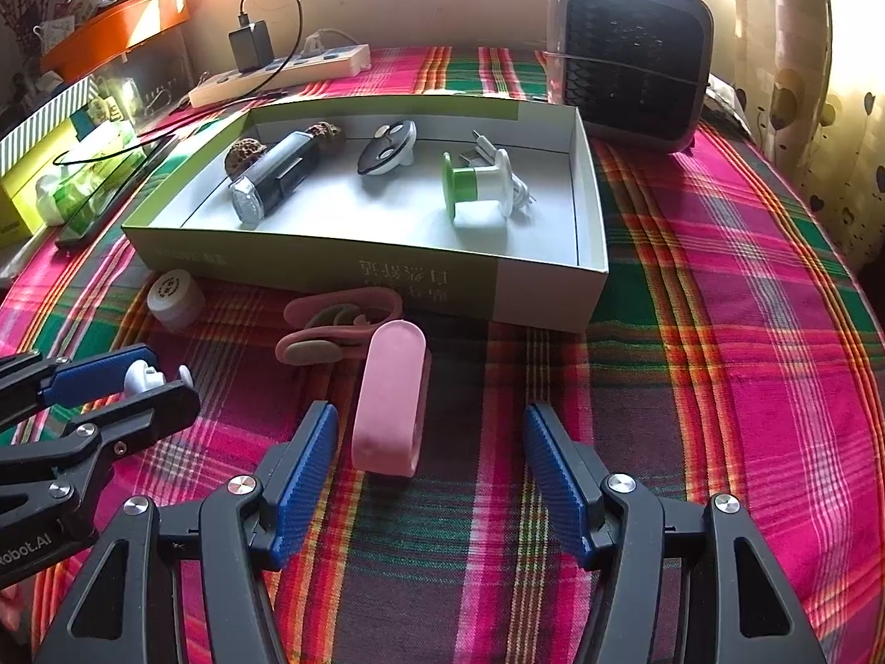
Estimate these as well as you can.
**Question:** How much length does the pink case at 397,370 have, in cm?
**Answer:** About 4.8 cm.

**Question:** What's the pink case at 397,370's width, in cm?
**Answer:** About 1.9 cm.

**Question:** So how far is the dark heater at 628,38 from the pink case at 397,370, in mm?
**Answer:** About 242 mm.

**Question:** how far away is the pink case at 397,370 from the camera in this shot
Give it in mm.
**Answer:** About 113 mm.

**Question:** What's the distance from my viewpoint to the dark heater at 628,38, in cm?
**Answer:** About 17.2 cm.

